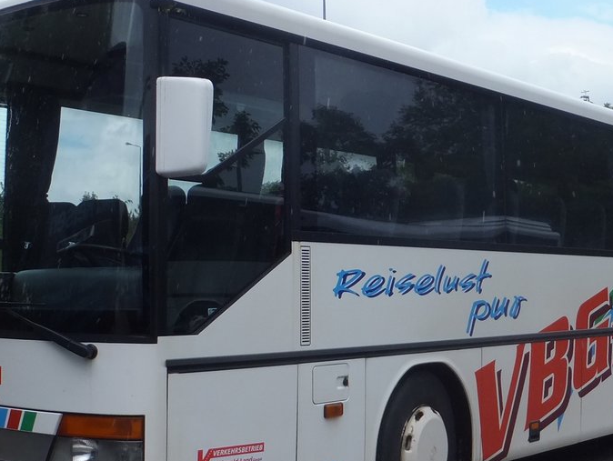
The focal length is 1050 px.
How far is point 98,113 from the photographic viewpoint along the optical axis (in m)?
5.55

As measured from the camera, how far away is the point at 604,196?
388 inches

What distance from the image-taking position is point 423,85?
7.59m

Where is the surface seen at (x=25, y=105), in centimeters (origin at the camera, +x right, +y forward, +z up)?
(-158, 585, 70)

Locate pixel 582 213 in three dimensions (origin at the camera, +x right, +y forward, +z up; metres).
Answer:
(2.48, 9.45, 0.16)

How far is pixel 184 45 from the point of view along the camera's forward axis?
565 cm

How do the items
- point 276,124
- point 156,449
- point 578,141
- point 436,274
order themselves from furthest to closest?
point 578,141, point 436,274, point 276,124, point 156,449

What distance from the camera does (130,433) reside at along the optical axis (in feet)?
17.2

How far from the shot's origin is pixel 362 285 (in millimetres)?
6744

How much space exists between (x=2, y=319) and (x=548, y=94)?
17.4ft

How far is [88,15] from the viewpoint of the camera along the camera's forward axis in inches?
223

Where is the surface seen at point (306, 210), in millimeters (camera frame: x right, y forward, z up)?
(2, 6366, 122)

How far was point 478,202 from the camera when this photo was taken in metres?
8.01

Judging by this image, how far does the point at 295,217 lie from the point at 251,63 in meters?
0.95

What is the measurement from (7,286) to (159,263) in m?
0.96

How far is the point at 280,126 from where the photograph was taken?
625cm

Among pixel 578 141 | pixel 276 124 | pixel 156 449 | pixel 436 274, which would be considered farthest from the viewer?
pixel 578 141

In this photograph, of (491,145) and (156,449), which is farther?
(491,145)

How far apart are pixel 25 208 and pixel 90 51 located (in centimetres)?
93

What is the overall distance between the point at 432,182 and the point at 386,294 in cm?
102

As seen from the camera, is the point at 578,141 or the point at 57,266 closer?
the point at 57,266

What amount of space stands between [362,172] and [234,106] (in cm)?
123
